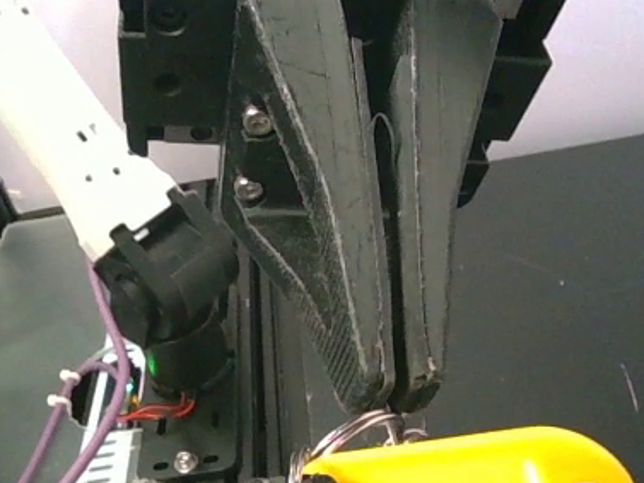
Which of the square carriage at x=175, y=38 and the surface at x=439, y=203 is at the front, depth-wise?
[A] the surface at x=439, y=203
[B] the square carriage at x=175, y=38
[A] the surface at x=439, y=203
Work out how far the square carriage at x=175, y=38 is from the surface at x=446, y=243.
[A] 4.7 centimeters
[B] 7.1 centimeters
[B] 7.1 centimeters
Range to the surface at x=35, y=43?
[A] 40.5 centimeters
[B] 18.9 centimeters
[A] 40.5 centimeters
The surface at x=35, y=43 to the surface at x=209, y=169, how far?
[A] 37.2 centimeters
[B] 77.0 centimeters
[C] 18.0 centimeters
[D] 8.7 centimeters
[A] 37.2 centimeters
farther from camera: the surface at x=209, y=169 or the surface at x=593, y=227?
[A] the surface at x=593, y=227
[B] the surface at x=209, y=169
[B] the surface at x=209, y=169
